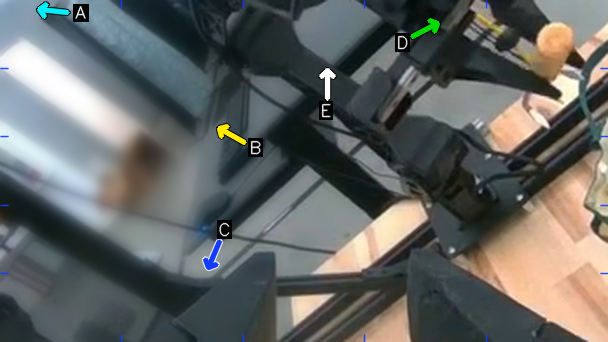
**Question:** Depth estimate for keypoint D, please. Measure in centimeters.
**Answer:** The camera is 35 centimeters from keypoint D.

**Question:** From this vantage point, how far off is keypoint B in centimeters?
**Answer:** Roughly 170 centimeters.

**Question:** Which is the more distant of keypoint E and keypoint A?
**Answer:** Keypoint A, I'd say.

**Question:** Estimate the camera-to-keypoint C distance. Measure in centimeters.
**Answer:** That's 349 centimeters.

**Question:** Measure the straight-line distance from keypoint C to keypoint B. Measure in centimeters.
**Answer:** Around 196 centimeters, point to point.

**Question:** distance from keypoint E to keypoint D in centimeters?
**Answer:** Approximately 33 centimeters.

